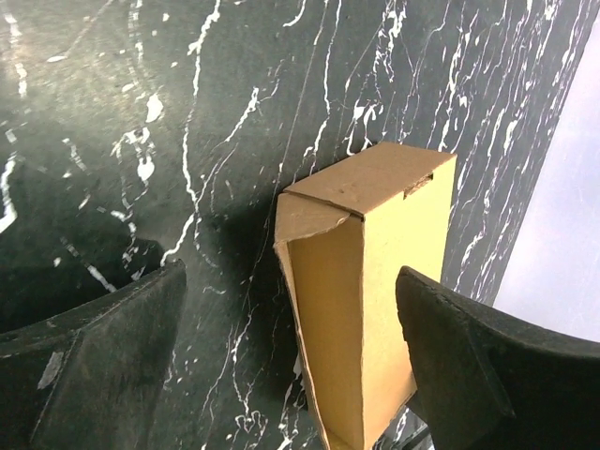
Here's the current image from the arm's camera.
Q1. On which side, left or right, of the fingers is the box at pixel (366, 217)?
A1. Right

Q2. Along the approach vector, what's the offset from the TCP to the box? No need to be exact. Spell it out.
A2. Two centimetres

